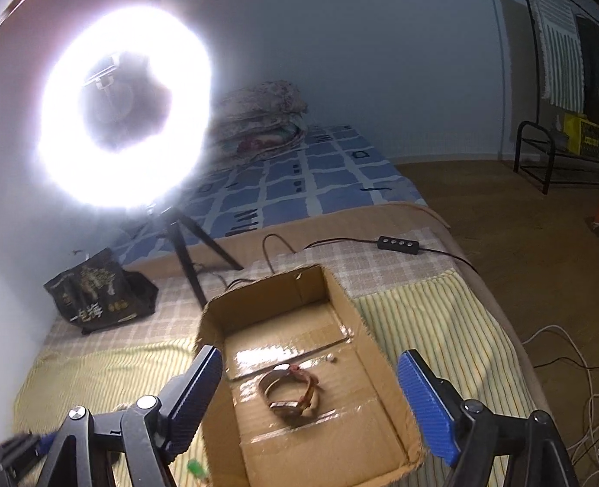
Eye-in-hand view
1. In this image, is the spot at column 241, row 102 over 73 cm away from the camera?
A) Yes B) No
A
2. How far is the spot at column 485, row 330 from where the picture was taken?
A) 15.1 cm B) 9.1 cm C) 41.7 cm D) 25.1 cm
D
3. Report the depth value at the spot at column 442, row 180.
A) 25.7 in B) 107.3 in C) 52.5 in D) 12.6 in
C
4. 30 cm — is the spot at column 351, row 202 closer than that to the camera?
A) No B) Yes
A
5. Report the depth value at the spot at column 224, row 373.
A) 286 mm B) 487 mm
A
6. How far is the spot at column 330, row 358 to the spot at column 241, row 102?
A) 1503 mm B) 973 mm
B
